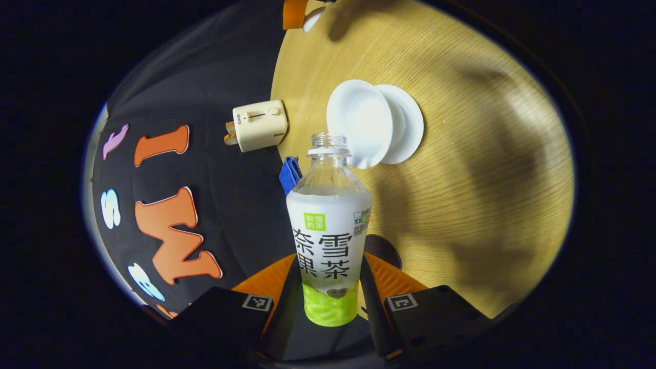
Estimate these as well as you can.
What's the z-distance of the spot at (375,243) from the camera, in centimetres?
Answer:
That's 22.3 centimetres.
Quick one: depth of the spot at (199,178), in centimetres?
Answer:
46.0 centimetres, roughly.
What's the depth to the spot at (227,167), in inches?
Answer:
I'd estimate 20.3 inches.
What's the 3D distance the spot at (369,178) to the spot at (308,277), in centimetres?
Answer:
Around 15.0 centimetres.
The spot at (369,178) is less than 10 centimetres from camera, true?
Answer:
No
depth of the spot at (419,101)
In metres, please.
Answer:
Looks like 0.102 metres.
